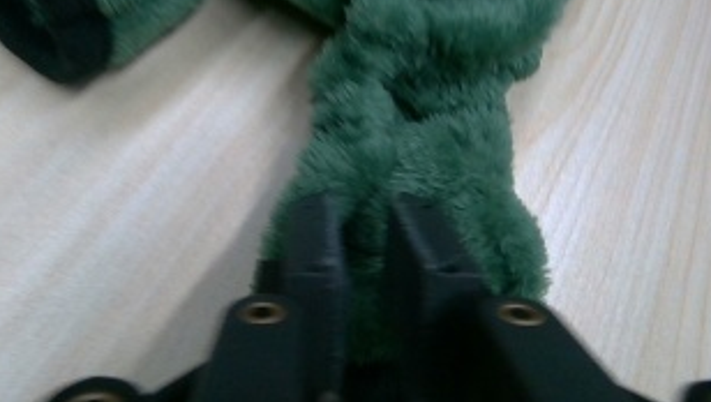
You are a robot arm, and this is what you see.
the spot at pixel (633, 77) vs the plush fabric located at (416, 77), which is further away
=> the spot at pixel (633, 77)
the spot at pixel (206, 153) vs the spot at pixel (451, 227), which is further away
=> the spot at pixel (206, 153)
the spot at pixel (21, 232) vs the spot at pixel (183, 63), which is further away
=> the spot at pixel (183, 63)
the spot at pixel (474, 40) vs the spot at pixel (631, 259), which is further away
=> the spot at pixel (631, 259)
